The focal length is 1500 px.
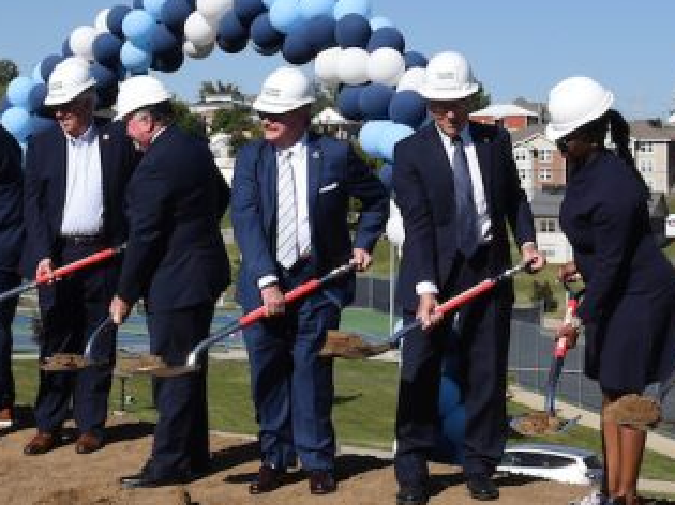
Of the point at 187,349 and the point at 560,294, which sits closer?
the point at 187,349

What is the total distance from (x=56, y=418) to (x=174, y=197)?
1.94 m

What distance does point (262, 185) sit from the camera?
7.78 meters

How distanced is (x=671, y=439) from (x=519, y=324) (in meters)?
18.5

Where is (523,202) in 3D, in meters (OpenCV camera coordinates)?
(0.92, -0.25, 7.56)

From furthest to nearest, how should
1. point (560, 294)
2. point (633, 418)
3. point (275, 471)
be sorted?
point (560, 294)
point (275, 471)
point (633, 418)

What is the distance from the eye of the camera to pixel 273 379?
785 centimetres

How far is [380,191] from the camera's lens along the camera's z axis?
801cm

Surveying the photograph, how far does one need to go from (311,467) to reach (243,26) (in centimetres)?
1171

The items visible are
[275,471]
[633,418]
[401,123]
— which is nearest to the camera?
[633,418]

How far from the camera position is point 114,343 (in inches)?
347

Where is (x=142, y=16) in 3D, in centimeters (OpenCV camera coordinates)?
(-253, -307, 1930)

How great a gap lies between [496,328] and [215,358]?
4276cm

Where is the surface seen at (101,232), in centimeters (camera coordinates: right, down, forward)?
(-138, -12, 874)

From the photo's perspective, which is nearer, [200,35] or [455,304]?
[455,304]

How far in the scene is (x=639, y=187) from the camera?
661 centimetres

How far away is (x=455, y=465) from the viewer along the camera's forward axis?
890cm

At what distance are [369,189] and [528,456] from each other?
1044 cm

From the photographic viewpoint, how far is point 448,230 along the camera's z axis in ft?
24.2

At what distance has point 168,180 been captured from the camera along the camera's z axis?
793 centimetres

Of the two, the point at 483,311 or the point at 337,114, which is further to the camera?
the point at 337,114

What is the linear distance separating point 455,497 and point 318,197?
1626 mm

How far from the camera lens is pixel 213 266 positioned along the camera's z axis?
26.9 feet
